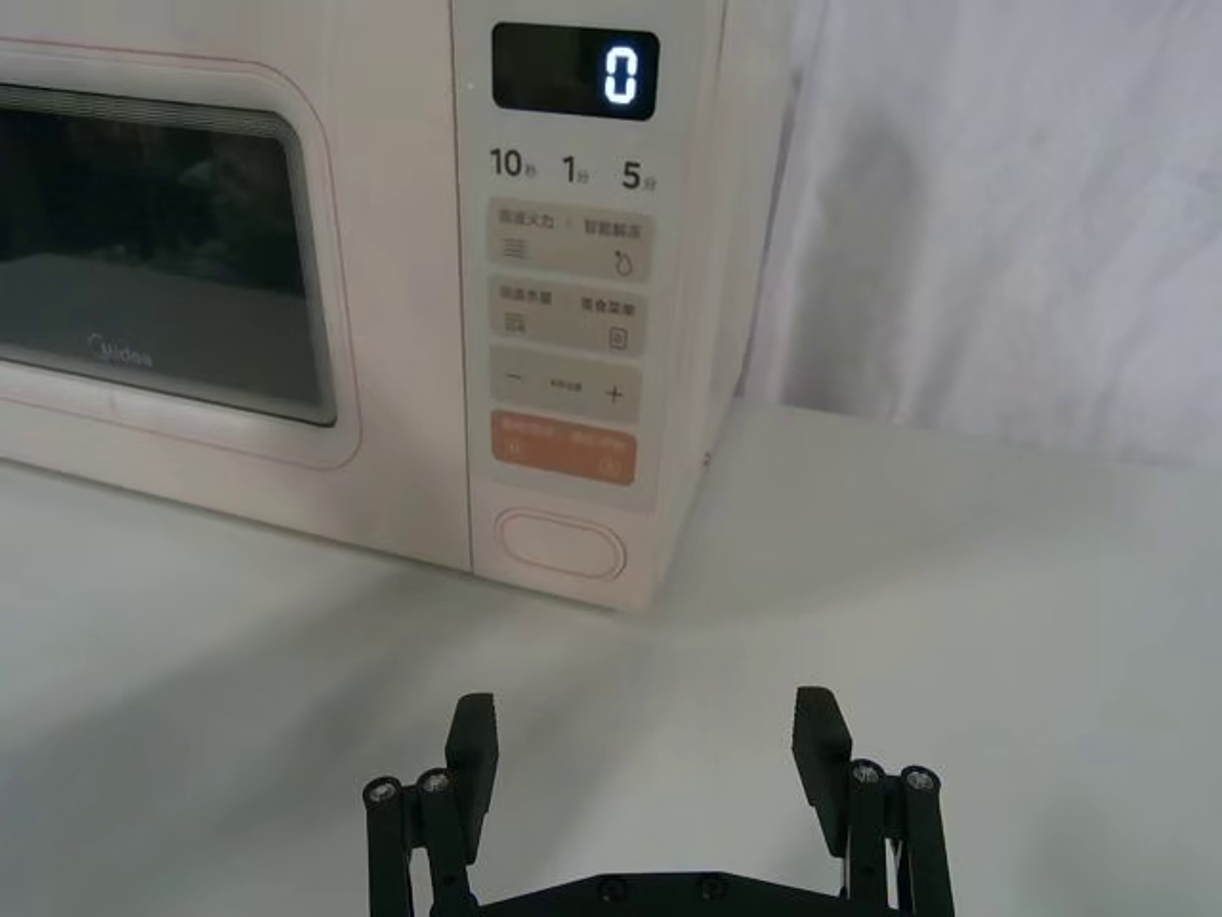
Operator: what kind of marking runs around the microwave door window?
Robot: A thin reddish line with rounded corners runs around the window.
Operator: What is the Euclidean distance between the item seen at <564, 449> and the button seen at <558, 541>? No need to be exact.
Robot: 45 millimeters
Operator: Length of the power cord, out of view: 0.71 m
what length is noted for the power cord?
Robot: The power cord is noted as 0.71 m long.
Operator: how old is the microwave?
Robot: Can't tell from the photo.
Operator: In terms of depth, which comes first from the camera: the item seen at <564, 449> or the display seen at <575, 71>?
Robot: The display is closer.
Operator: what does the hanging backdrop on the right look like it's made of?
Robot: It looks like a thin, pale fabric.
